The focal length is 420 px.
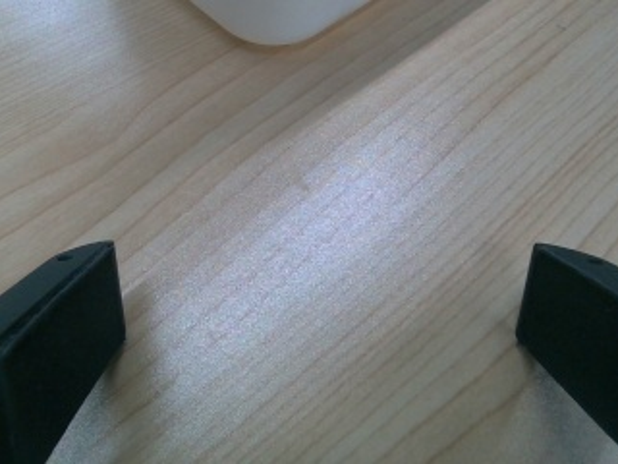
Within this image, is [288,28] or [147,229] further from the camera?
[288,28]

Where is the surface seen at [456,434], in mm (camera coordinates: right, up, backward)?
(31, -43, -90)

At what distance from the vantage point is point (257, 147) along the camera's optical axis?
0.12 meters

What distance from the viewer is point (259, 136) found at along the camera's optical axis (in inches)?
4.86

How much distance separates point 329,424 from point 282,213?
52 mm

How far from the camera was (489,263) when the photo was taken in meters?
0.11

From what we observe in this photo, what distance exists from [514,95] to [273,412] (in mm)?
117

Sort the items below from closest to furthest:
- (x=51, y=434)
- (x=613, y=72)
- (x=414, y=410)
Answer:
(x=51, y=434), (x=414, y=410), (x=613, y=72)

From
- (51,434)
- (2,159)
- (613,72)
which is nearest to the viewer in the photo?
(51,434)

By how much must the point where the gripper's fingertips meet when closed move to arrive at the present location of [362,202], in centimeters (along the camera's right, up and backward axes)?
(1.1, 1.6, -0.1)

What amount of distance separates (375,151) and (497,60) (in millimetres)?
57

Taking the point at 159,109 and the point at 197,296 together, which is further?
the point at 159,109

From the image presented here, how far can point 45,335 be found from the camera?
0.06 metres

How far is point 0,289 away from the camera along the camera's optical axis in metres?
0.10

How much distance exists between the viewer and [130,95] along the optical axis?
129mm

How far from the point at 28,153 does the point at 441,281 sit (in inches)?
4.75

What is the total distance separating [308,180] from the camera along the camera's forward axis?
117 mm

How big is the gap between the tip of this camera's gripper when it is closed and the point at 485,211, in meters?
0.05

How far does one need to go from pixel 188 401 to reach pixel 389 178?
77mm

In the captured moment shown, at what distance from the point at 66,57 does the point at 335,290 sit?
11.8cm

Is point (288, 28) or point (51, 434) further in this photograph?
point (288, 28)

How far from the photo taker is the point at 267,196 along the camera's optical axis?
4.50 inches

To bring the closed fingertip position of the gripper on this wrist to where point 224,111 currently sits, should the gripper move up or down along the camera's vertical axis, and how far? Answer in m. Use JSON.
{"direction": "up", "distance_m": 0.045}

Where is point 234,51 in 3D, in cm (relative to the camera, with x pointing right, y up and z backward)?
(-2.5, 6.0, -13.9)

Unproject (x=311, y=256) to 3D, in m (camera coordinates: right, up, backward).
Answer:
(0.001, -0.006, -0.107)

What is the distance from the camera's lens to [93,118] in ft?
0.41

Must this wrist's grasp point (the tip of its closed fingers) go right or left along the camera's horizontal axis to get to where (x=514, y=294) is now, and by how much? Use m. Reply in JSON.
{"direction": "right", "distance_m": 0.047}
